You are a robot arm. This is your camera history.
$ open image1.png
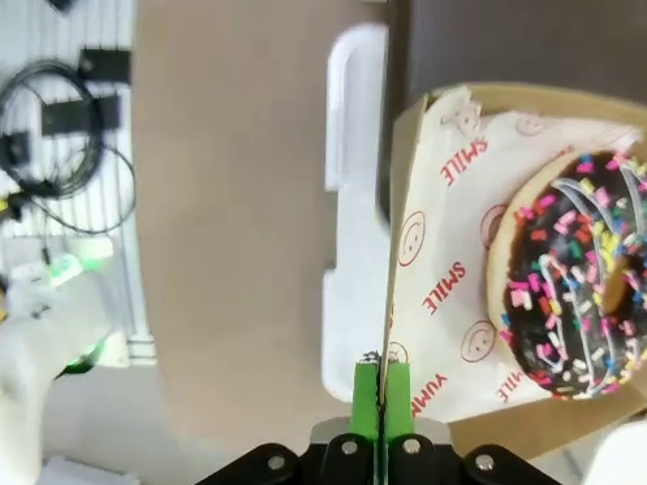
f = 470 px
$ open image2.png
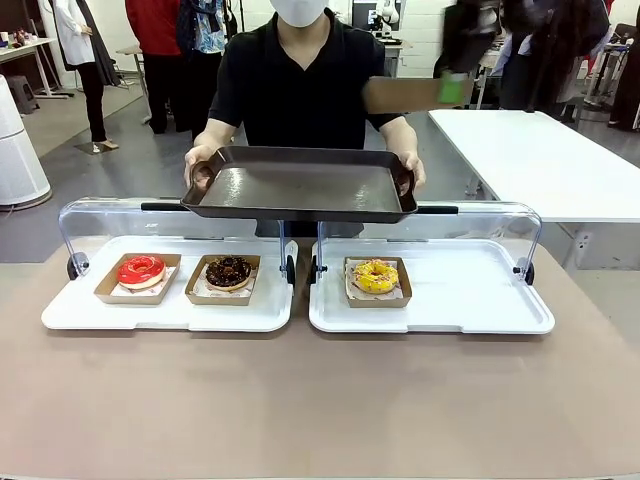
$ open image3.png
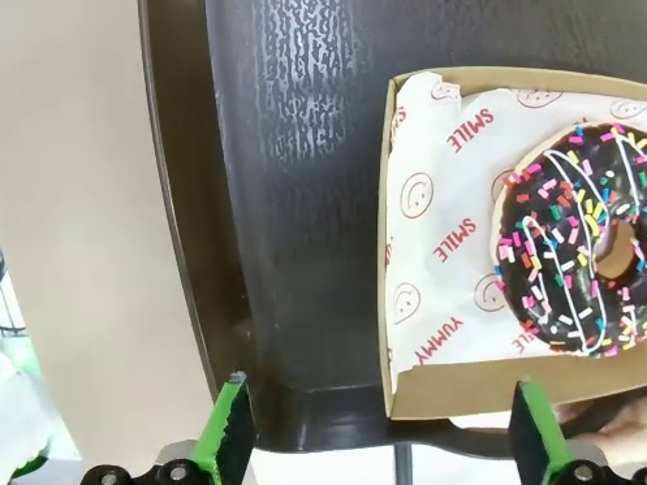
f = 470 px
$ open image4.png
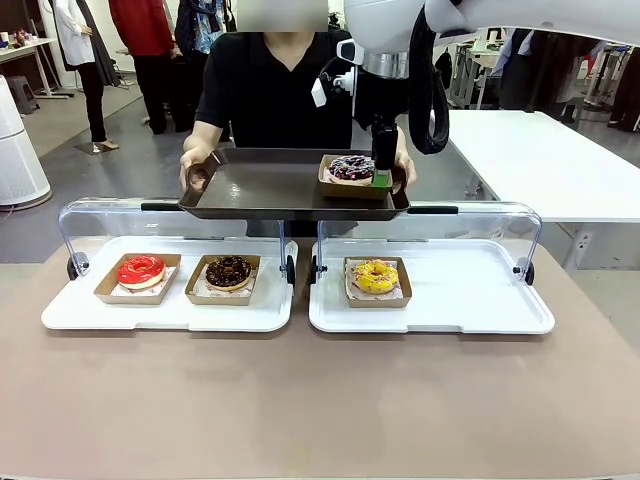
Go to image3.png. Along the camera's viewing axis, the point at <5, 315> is sixty-one centimetres out.
